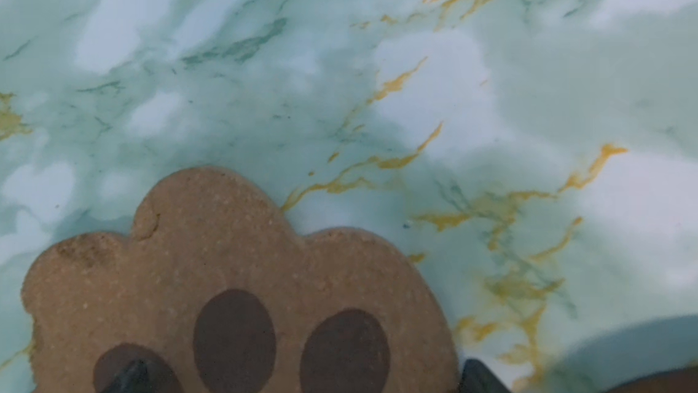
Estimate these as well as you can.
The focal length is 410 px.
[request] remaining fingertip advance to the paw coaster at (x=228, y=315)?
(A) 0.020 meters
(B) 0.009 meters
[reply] B
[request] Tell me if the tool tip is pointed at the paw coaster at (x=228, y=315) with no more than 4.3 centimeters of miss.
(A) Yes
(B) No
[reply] A
